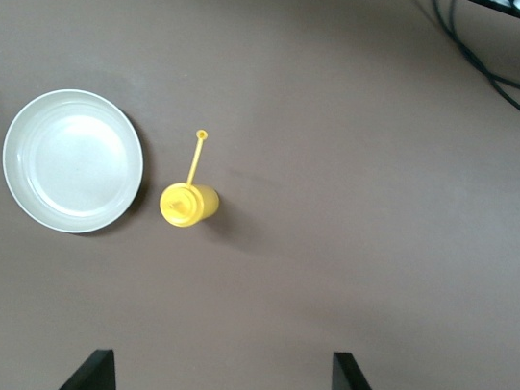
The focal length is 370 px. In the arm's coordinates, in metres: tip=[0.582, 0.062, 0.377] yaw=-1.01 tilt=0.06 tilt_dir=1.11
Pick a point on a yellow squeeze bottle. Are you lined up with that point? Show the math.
Yellow squeeze bottle: pixel (185, 204)
Going straight down, the gripper lands at: (250, 249)
Offset right in the image ~ -0.063 m
Offset up in the image ~ 0.068 m
Image right, in the arm's axes = (cos(yaw), sin(yaw)) = (cos(-1.01), sin(-1.01)) = (0.532, -0.847)
Image up, in the arm's axes = (-sin(yaw), cos(yaw)) = (0.847, 0.532)
Move = offset right * image right + offset up * image up = -0.063 * (0.532, -0.847) + 0.068 * (0.847, 0.532) = (0.024, 0.090) m
New position = tip + move = (0.582, 0.062) + (0.024, 0.090) = (0.606, 0.152) m
Length of the move = sqrt(0.024**2 + 0.090**2) = 0.093 m
Lined up (within 0.02 m)? 0.093 >= 0.02, so no
